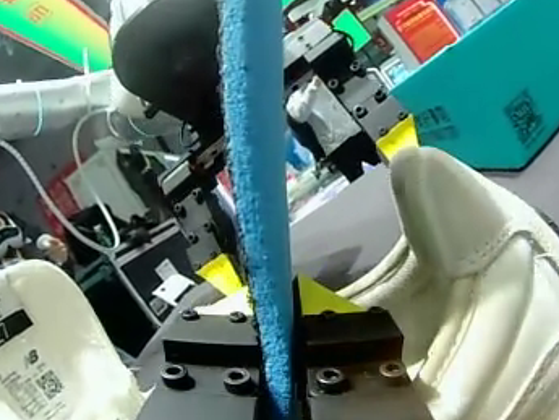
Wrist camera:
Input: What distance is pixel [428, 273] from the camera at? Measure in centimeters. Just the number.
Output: 11.3
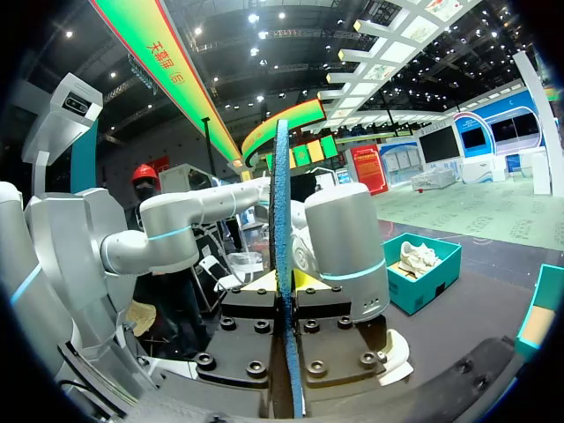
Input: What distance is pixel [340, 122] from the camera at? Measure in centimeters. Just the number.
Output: 815.9
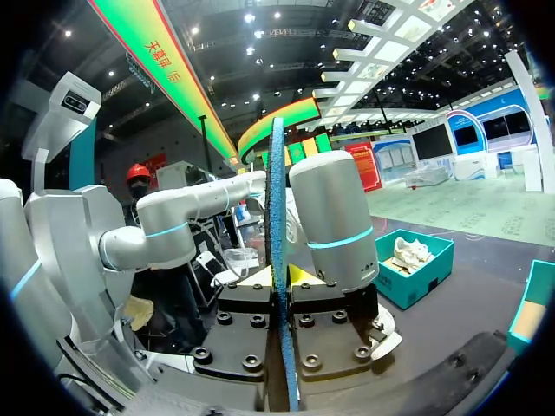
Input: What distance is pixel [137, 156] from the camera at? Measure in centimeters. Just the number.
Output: 607.8
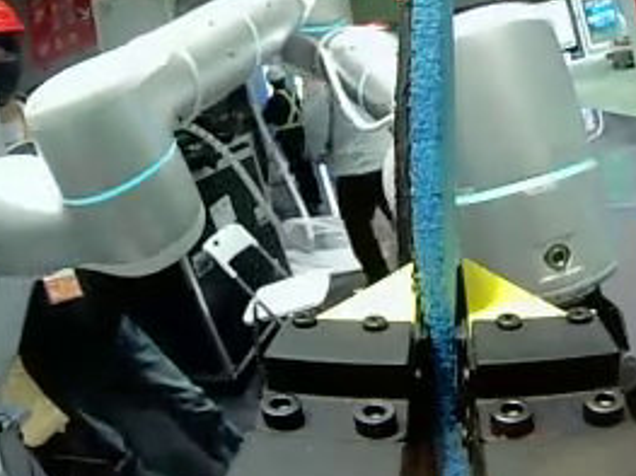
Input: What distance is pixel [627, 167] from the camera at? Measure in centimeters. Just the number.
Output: 344.5
